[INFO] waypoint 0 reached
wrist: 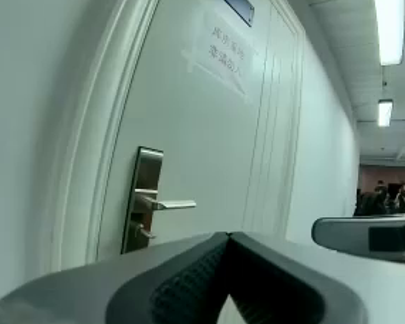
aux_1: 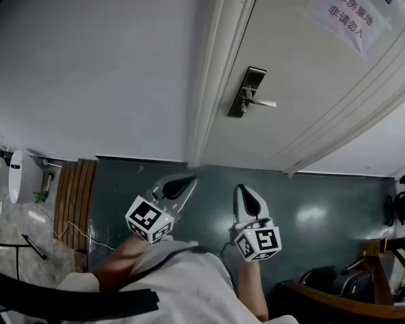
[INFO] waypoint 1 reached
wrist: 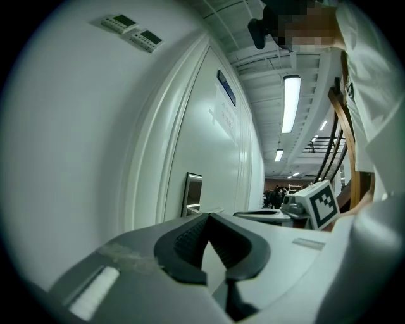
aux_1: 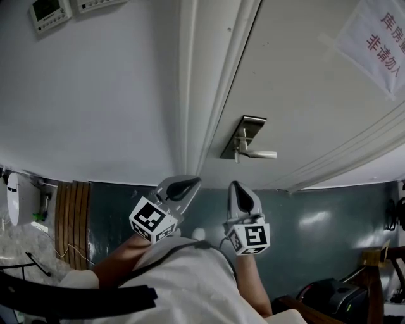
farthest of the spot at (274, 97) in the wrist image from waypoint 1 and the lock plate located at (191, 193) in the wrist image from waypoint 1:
The spot at (274, 97) in the wrist image from waypoint 1
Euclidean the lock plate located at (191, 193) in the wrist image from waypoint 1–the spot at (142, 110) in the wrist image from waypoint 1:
26.6 cm
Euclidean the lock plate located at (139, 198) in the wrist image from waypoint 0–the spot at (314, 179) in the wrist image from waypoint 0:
144.9 cm
